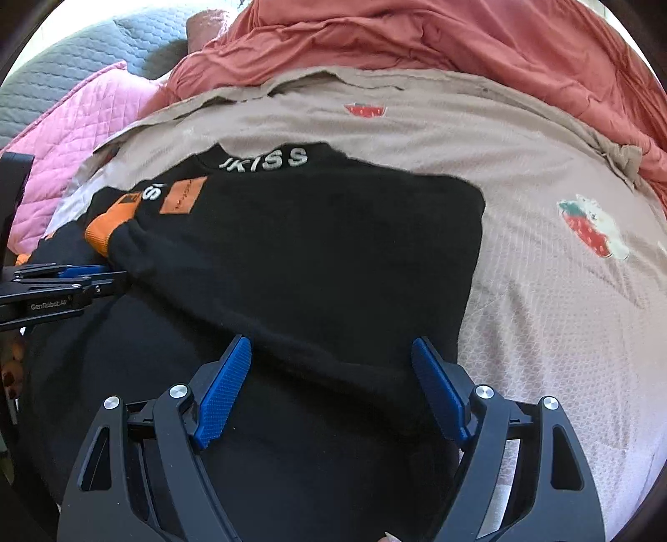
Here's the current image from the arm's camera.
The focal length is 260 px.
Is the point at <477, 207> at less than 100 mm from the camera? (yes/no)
No.
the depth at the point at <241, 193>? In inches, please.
Around 7.7 in.
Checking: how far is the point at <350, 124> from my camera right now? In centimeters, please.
Estimated at 25.7 cm.
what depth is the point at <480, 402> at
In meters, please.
Approximately 0.063 m.
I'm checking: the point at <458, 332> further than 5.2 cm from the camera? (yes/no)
Yes.
